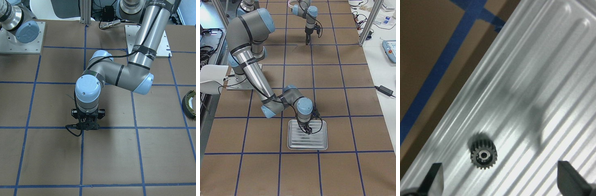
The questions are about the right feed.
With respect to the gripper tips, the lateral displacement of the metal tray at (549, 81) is 1.6 inches to the right.
